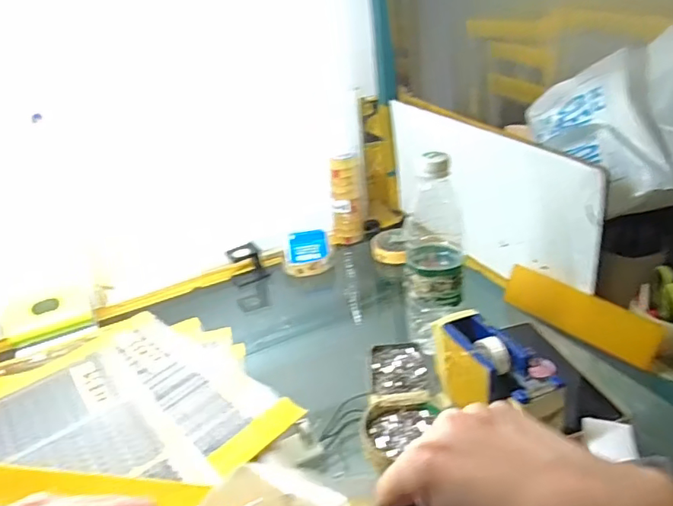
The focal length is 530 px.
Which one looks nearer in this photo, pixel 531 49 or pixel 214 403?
pixel 214 403

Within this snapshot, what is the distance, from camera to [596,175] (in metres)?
0.546

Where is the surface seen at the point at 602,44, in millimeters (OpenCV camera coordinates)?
(338, -264, 678)

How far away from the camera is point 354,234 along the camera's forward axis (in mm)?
894

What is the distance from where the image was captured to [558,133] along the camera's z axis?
2.149 ft

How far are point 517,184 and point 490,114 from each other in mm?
317

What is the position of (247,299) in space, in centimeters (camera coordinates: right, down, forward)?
(-14.1, 7.3, 84.7)

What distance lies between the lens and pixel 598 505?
0.201 meters

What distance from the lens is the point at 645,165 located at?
55.4 cm

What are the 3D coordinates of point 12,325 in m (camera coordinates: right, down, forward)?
(-0.423, 0.095, 0.698)

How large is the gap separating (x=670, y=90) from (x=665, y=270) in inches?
7.53

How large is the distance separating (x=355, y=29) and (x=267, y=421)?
26.55 inches

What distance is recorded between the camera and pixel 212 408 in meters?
0.558

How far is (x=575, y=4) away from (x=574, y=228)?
317 mm

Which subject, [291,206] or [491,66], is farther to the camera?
[291,206]

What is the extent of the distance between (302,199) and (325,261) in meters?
0.218

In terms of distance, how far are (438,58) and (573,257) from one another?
56.8 cm

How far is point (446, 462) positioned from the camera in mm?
227

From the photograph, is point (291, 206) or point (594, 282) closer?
point (594, 282)

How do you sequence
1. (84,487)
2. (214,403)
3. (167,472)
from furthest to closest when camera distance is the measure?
(214,403) → (167,472) → (84,487)

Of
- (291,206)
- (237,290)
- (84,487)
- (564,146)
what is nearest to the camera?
(84,487)

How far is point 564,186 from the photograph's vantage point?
58.8cm

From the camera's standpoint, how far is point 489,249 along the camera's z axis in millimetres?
758
